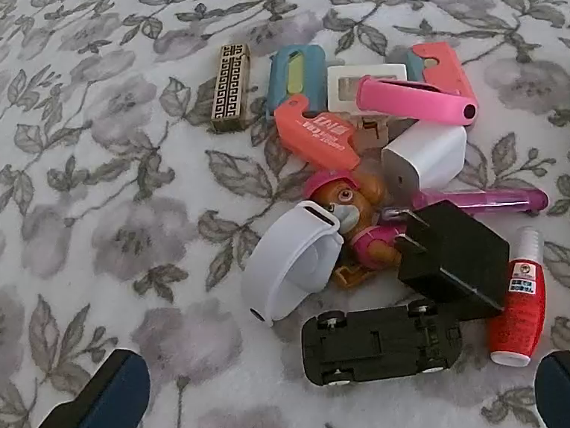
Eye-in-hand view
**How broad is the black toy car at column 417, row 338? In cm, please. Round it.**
3 cm

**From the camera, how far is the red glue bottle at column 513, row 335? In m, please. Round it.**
0.20 m

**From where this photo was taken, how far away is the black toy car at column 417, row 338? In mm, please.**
205 mm

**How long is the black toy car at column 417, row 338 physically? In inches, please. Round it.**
3 in

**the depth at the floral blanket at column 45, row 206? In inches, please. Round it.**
11 in

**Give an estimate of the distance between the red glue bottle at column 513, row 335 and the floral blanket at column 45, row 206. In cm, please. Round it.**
31 cm

